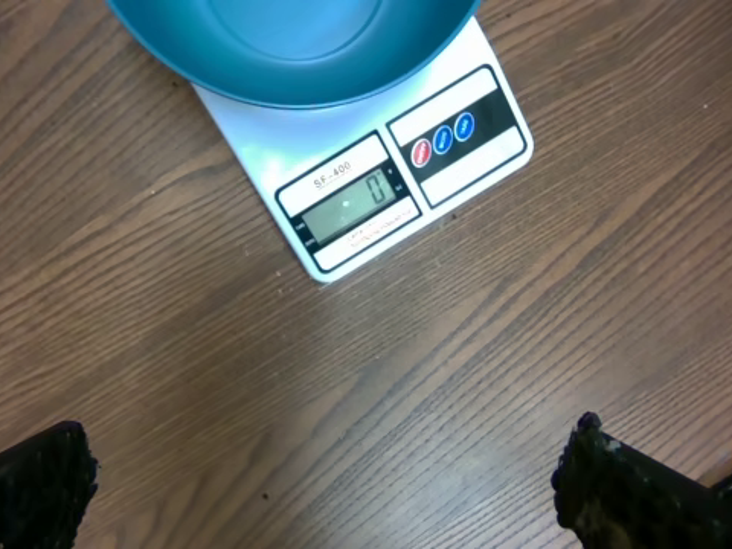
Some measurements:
camera range to point column 665, row 397 (millimeters):
341
estimated depth of point column 502, row 163 (millimeters):
293
measured depth of point column 473, row 92 (millimeters):
281
point column 600, row 295 range from camera (millimeters):
327
point column 102, row 267 depth value (millimeters):
282
point column 331, row 308 distance to camera (millimeters):
304
point column 389, row 131 distance from lens (millimeters):
276
